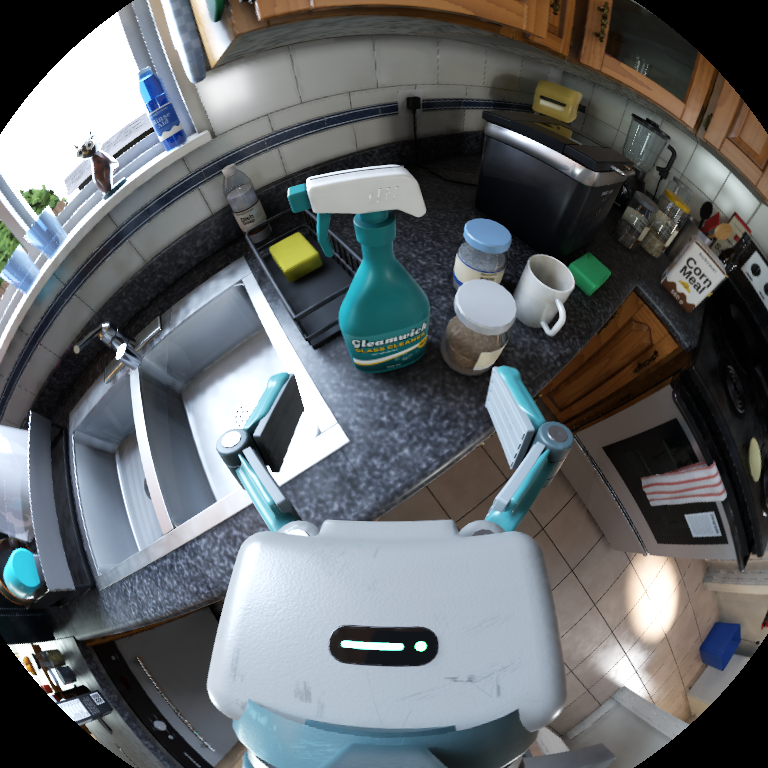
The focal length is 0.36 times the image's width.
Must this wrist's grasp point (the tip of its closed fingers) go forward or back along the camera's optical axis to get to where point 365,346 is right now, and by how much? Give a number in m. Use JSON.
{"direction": "forward", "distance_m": 0.177}

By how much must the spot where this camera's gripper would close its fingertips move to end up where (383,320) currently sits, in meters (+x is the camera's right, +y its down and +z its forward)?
(-0.005, -0.067, 0.142)

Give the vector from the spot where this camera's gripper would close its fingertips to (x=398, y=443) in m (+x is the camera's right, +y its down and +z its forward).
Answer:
(0.014, 0.074, 0.210)

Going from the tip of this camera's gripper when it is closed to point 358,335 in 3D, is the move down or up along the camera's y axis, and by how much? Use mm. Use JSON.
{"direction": "up", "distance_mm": 54}

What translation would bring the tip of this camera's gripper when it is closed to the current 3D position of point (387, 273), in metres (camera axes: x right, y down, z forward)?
(-0.002, -0.100, 0.094)

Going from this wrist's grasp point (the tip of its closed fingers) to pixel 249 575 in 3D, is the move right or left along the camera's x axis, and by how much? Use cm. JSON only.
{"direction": "left", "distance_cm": 3.3}

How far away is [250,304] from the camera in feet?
1.79

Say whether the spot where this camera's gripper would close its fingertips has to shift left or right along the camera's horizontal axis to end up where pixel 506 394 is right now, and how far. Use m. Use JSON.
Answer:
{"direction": "right", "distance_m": 0.048}

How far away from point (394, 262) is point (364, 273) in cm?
2.9

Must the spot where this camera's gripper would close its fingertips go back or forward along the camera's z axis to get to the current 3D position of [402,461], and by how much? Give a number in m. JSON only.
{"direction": "forward", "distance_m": 0.201}

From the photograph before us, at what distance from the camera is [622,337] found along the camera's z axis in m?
0.61

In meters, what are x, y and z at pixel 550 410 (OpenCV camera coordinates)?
(0.863, 0.137, 1.249)

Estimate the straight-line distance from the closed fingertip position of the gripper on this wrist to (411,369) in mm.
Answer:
252

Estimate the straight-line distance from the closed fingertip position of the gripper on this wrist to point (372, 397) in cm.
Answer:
23.8

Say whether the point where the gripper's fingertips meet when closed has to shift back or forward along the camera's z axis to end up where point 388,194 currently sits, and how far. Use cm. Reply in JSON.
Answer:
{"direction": "forward", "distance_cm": 2.4}

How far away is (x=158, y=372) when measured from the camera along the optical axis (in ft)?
1.62

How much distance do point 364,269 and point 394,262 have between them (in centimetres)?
2.8

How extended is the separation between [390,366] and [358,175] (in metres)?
0.25

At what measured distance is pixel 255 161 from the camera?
43.0 cm

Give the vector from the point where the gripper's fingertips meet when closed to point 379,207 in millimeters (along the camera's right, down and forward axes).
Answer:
(-8, -129, 34)
